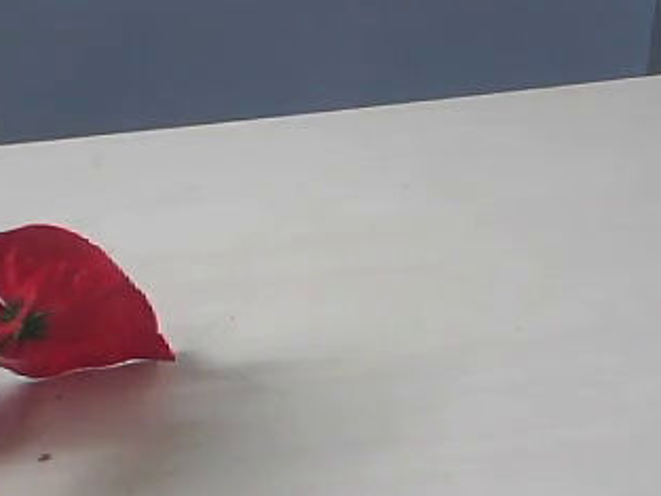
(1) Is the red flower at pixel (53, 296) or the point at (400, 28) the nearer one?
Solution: the red flower at pixel (53, 296)
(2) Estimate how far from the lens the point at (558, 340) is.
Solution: around 46.6 cm
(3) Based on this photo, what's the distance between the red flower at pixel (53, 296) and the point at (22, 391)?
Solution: around 8.0 cm
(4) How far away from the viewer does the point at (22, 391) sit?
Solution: around 46.0 cm
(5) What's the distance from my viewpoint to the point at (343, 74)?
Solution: around 103.0 cm
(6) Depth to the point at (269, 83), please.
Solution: around 102.0 cm
